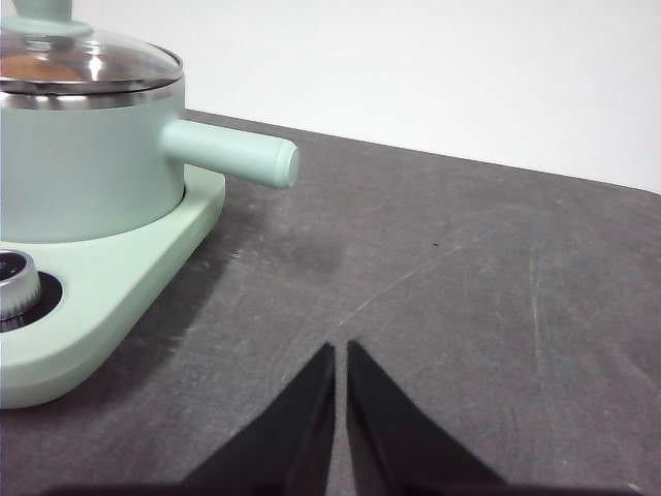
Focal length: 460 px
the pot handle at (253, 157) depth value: 283 mm
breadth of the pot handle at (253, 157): 28 mm
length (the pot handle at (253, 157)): 86 mm
